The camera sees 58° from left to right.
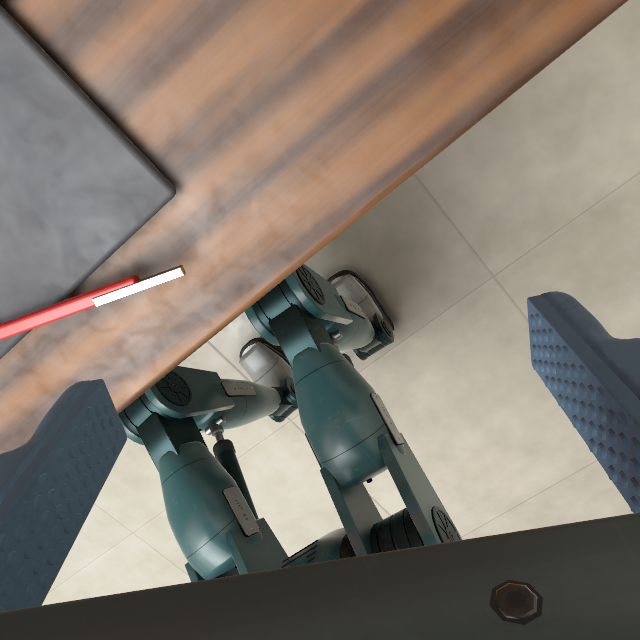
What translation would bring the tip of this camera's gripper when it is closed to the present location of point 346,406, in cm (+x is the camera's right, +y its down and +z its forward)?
(3.6, 10.0, 60.5)

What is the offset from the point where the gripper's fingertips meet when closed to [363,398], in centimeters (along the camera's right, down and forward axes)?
(5.9, 9.1, 61.6)

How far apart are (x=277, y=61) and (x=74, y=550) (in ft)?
5.430

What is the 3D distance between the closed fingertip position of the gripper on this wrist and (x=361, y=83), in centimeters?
32.4

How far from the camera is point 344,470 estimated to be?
2.458ft

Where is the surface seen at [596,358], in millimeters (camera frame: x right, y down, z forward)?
(54, 7, 112)

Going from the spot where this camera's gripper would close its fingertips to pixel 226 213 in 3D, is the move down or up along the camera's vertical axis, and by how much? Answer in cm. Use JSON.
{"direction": "up", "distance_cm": 9.8}

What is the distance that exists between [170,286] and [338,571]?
44.9 cm

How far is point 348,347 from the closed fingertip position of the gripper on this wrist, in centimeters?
91.8

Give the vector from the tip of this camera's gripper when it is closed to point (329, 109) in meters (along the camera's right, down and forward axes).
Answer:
(0.008, -0.168, 0.273)

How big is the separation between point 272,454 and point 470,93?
122.1 cm

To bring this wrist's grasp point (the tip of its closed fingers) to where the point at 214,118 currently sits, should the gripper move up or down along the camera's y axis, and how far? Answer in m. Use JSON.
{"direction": "up", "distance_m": 0.163}

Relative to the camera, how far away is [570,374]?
12.1 centimetres

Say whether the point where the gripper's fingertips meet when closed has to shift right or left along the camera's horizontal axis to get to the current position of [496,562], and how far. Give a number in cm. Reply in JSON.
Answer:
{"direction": "right", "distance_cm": 1.9}

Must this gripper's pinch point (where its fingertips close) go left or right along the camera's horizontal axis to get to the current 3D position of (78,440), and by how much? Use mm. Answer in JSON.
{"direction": "left", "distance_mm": 55}

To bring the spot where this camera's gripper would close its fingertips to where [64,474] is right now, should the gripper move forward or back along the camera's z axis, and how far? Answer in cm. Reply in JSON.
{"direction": "back", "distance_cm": 2.5}

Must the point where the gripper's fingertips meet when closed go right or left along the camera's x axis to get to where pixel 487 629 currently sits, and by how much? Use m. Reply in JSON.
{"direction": "right", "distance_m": 0.016}

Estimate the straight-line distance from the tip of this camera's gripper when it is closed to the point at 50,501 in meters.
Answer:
0.068

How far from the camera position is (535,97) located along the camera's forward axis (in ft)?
3.668

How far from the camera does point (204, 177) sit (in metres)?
0.448
